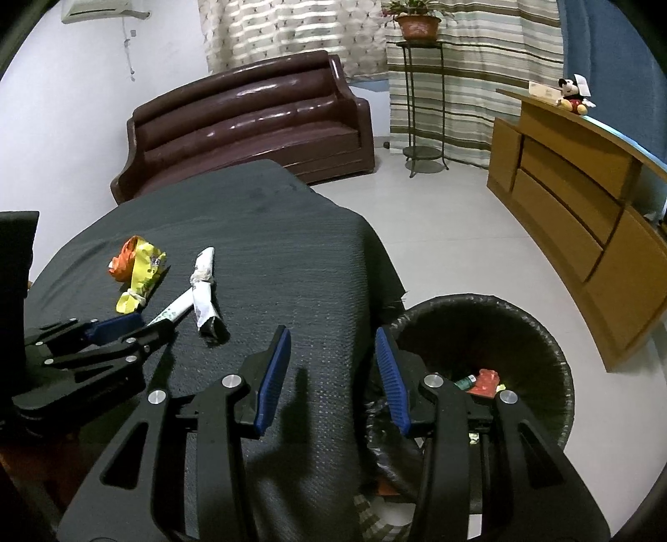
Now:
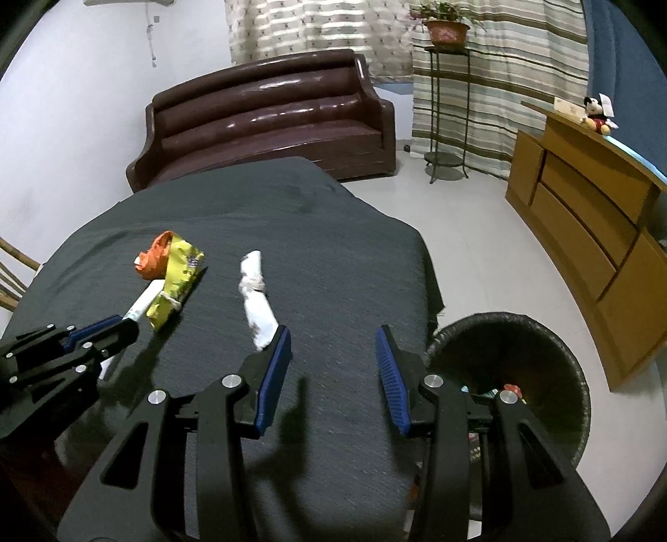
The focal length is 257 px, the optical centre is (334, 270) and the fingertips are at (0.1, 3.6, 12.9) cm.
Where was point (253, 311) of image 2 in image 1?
[198, 298]
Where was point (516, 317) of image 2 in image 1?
[482, 297]
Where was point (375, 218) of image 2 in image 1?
[327, 210]
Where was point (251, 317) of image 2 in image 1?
[196, 304]
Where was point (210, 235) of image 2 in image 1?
[176, 238]
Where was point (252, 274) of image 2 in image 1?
[202, 267]
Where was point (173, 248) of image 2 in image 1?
[138, 250]
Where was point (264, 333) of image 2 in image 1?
[203, 315]
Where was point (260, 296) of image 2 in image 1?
[206, 285]
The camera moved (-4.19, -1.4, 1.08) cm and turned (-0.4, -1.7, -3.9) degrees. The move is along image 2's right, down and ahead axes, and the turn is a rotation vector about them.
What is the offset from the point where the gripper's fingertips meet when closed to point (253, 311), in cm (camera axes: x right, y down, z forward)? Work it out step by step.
Same point in image 1: (198, 298)
Lens distortion: too large to triangulate
Depth by eye: about 16.1 cm
Right of the camera: about -5.3 cm
Down from the camera: about 2.6 cm
Offset = (right, down, depth) - fingertips = (-5.3, 2.6, 16.1) - (0.1, 3.6, 12.9) = (-5.4, -1.0, 3.2) cm
Between the fingers? no
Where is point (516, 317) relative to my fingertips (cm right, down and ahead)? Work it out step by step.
Same point in image 1: (482, 297)
Lens distortion: too large to triangulate
Depth by eye: about 25.7 cm
Right of the camera: about 22.7 cm
Down from the camera: about 5.8 cm
Offset = (right, down, depth) - fingertips = (22.7, 5.8, 25.7) - (0.1, 3.6, 12.9) = (22.6, 2.2, 12.8) cm
Between the fingers? no
